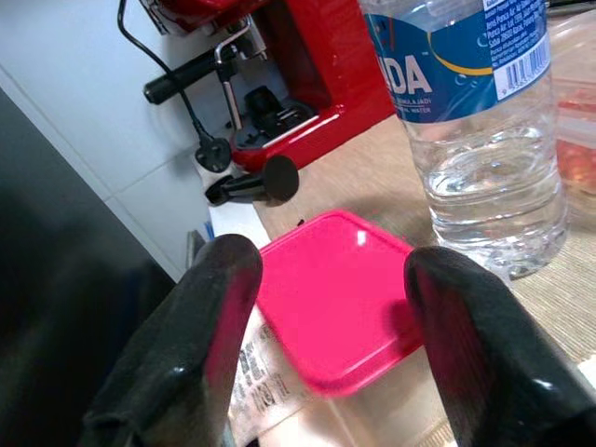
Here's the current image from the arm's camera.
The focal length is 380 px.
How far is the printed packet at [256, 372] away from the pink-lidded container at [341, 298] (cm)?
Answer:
approximately 9.7cm
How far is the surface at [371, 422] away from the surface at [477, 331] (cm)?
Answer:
approximately 12.9cm
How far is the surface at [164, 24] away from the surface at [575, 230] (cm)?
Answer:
approximately 41.6cm
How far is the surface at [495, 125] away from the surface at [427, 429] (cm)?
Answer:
approximately 12.7cm
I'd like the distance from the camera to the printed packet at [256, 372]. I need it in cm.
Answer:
approximately 20.7cm
